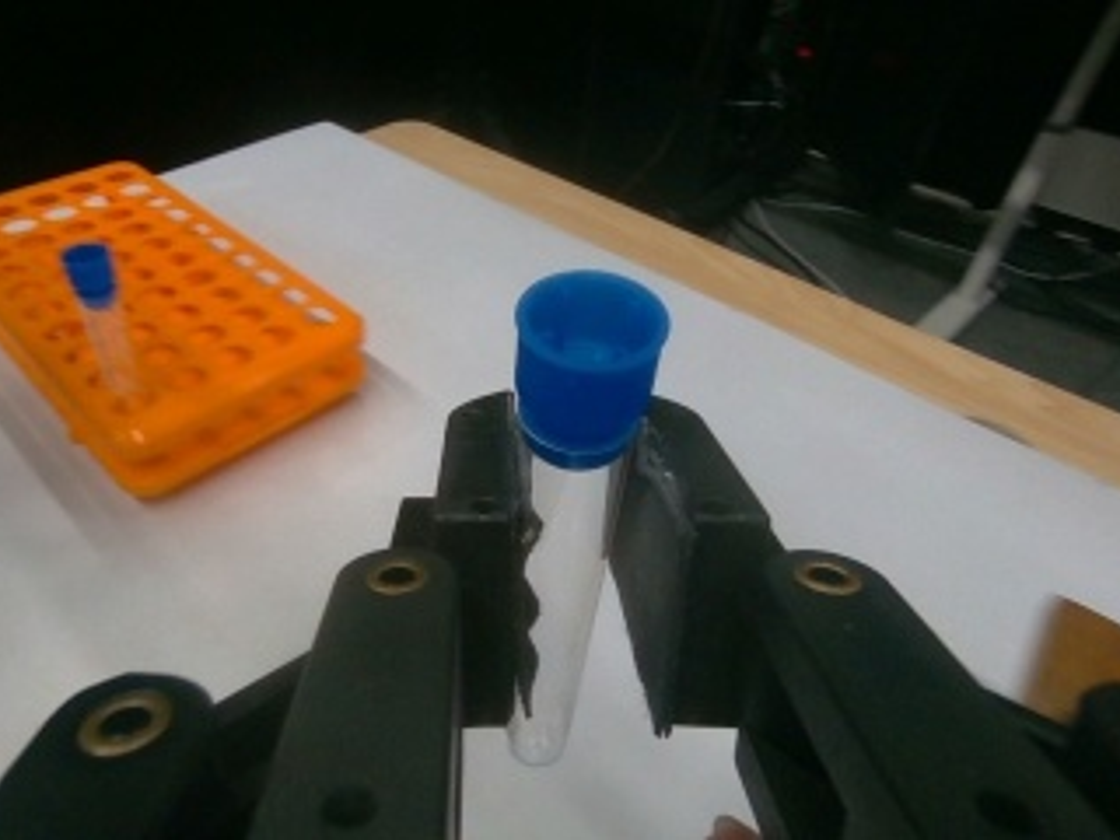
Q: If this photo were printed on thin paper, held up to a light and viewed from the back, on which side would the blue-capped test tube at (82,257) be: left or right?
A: right
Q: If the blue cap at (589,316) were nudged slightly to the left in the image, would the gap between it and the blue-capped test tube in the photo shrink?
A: yes
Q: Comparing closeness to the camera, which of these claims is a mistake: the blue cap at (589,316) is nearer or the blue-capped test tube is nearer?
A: the blue-capped test tube is nearer
